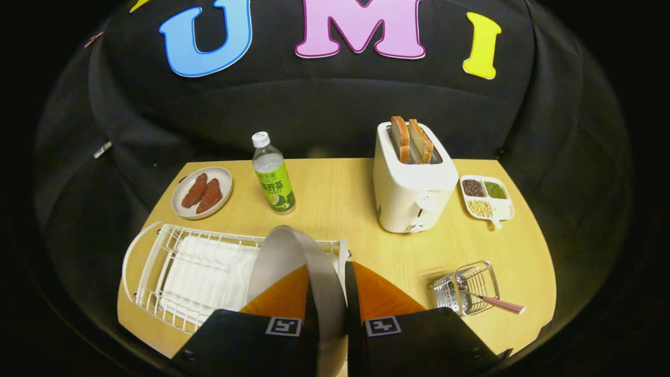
Query: Find the depth of the wooden table located at <336, 198>. Roughly is fine.
Result: 48 cm.
Query: Which is at a greater distance from the camera, the white toaster located at <413, 186> or the green-labelled bottle located at <274, 173>?
Result: The green-labelled bottle.
Query: Edge to edge, how wide is the green-labelled bottle located at <274, 173>? Roughly is fine.
Result: 6 cm.
